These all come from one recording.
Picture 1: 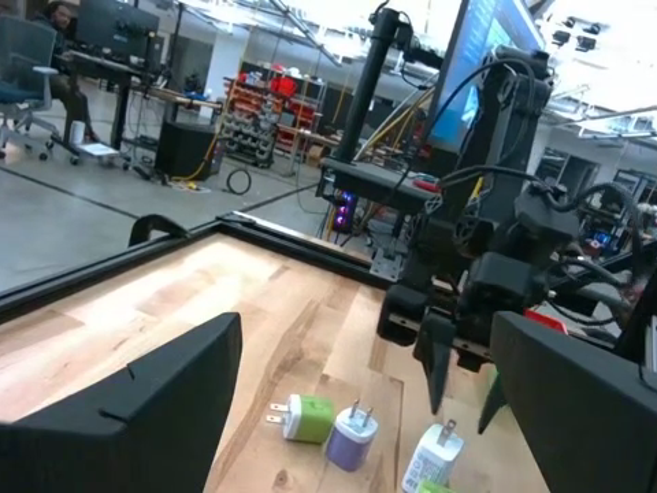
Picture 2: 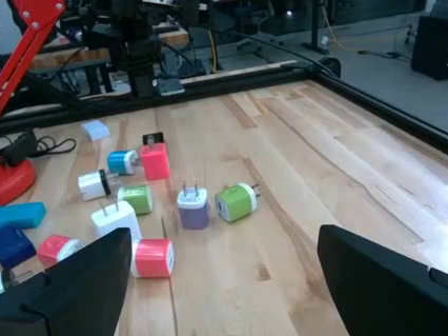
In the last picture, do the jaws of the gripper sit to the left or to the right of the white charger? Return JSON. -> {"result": "right"}
